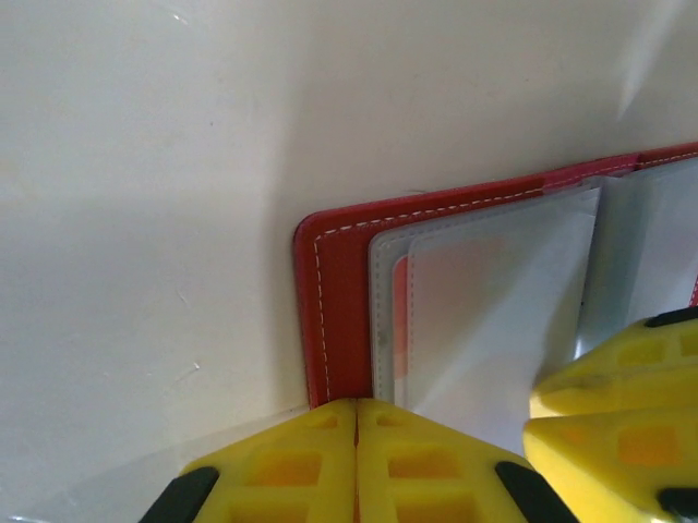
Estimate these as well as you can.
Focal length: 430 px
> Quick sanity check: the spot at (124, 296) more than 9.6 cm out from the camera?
No.
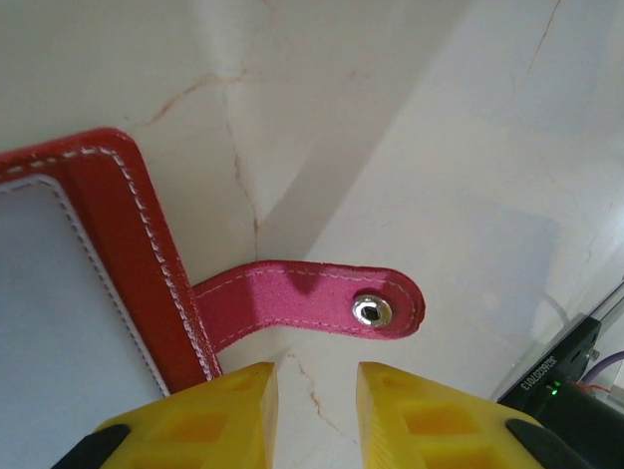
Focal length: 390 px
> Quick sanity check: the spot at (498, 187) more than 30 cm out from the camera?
No.
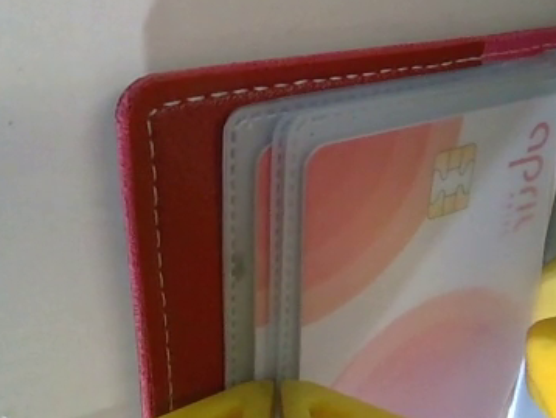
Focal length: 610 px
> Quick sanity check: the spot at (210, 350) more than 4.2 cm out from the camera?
Yes.
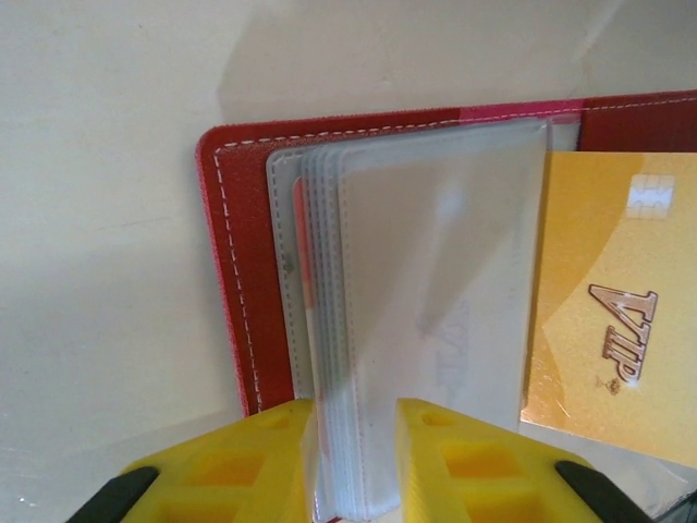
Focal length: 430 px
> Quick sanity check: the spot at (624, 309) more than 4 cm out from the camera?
Yes.
